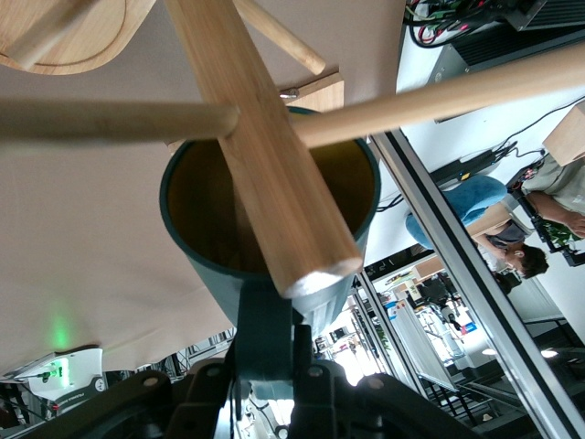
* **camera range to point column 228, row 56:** 12 cm
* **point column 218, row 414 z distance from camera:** 9 cm
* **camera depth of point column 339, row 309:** 17 cm
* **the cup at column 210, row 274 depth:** 12 cm
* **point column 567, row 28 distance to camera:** 51 cm
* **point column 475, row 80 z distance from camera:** 10 cm
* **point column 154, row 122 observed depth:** 9 cm
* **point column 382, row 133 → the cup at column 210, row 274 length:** 51 cm
